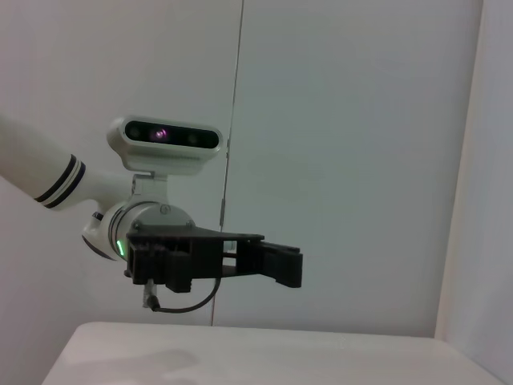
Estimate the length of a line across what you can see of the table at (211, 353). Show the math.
Real size ≈ 56.4 cm
Edge pixels: (61, 353), (459, 353)
Size in the image = 459 − 61 = 398 px
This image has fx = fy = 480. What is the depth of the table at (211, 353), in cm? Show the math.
Depth = focal length × real size / size in the image = 480 × 56.4 / 398 = 68.0 cm
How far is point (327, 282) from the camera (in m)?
0.763
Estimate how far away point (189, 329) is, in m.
0.711
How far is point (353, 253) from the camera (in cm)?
76.1
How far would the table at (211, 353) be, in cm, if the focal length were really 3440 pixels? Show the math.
Depth = focal length × real size / size in the image = 3440 × 56.4 / 398 = 487.5 cm
